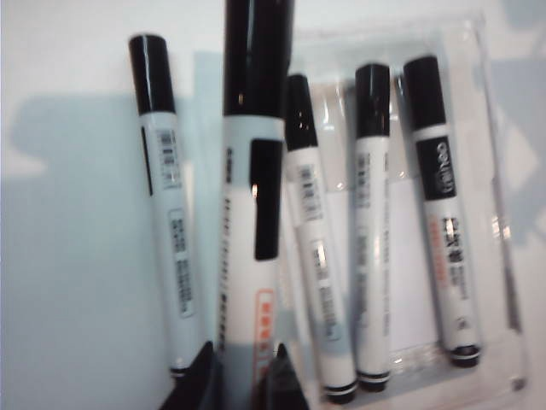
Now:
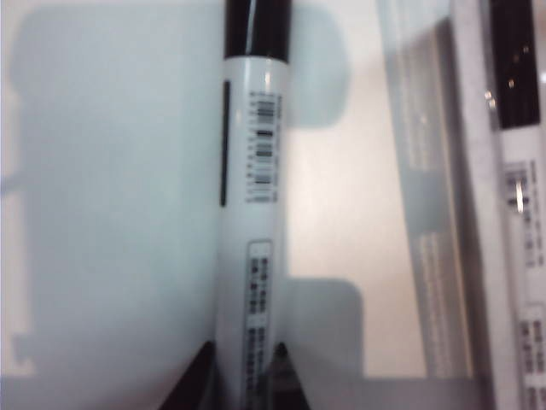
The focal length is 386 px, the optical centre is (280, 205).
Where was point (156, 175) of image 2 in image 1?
[113, 178]
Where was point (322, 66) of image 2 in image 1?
[210, 119]
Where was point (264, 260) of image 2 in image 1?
[180, 220]
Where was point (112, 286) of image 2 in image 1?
[82, 247]
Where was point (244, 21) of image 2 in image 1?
[166, 95]
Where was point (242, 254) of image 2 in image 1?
[166, 214]
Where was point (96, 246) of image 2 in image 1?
[73, 221]
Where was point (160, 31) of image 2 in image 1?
[118, 97]
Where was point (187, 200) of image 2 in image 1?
[132, 192]
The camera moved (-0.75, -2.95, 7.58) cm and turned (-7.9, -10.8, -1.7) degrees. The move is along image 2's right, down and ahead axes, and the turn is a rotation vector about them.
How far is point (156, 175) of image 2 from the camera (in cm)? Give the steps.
In image 1: (113, 178)
Lens distortion: small
Without the rotation = (113, 178) rotated by (7.9, 10.8, 1.7) degrees = (193, 123)
Parallax in y = 123 - 175 = -52 px
Pixels from centre = 123 - 205 = -82 px
Depth = (focal length * move down - pixels from centre * move ahead) / parallax = (386 * (-2.95) - (-82) * 7.58) / (-52) = (-1138.7 - (-621.56)) / (-52) = -517.14 / (-52) = 9.9 cm
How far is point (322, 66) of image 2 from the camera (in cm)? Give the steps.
In image 1: (210, 119)
Lens distortion: small
Without the rotation = (210, 119) rotated by (7.9, 10.8, 1.7) degrees = (286, 62)
Parallax in x = 286 - 322 = -36 px
Pixels from centre = 286 - 280 = 6 px
Depth = (focal length * move right - pixels from centre * move ahead) / parallax = (386 * (-0.75) - 6 * 7.58) / (-36) = (-289.5 - 45.48) / (-36) = -334.98 / (-36) = 9.3 cm
